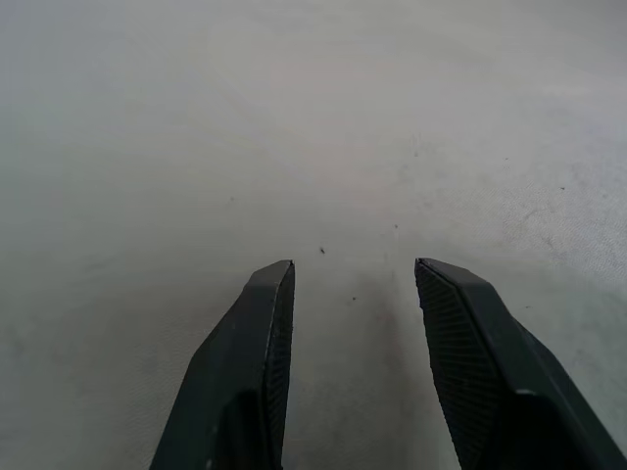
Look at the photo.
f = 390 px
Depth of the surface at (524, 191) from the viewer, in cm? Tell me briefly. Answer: The surface at (524, 191) lies at roughly 15.3 cm from the camera.
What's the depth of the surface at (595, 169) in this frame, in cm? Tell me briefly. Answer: Along the camera's viewing axis, the surface at (595, 169) is 16.5 cm out.
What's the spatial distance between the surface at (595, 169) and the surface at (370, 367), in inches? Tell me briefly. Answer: Measured point to point, the surface at (595, 169) and the surface at (370, 367) are 5.5 in apart.
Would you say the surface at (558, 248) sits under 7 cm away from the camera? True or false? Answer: False
